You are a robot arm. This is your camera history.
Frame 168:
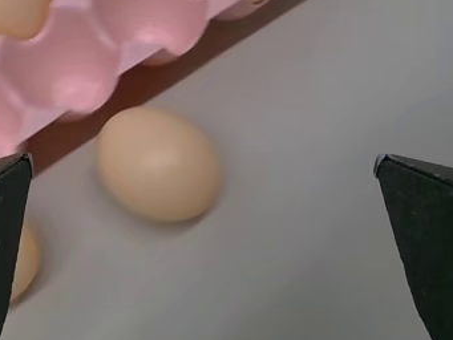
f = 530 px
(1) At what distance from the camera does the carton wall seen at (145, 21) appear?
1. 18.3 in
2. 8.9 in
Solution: 2.
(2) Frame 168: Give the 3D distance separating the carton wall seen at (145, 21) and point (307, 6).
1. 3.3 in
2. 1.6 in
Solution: 1.
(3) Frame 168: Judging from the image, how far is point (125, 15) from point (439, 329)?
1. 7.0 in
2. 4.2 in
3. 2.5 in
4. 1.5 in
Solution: 1.
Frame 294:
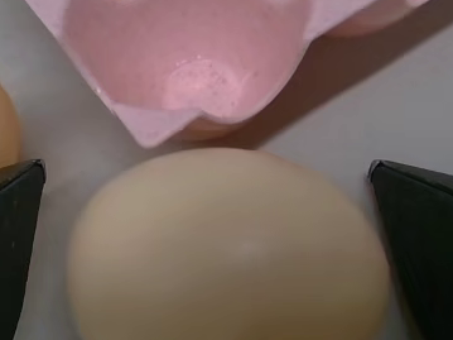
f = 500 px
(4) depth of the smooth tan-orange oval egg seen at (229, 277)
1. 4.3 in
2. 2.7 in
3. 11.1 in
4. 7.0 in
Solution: 2.
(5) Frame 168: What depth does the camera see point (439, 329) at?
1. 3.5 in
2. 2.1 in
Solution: 1.
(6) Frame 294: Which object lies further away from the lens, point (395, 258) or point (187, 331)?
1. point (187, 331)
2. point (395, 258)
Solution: 2.
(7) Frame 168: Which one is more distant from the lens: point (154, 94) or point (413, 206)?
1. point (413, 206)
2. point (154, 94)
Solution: 2.
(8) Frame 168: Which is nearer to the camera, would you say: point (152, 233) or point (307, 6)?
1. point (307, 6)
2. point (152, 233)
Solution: 2.
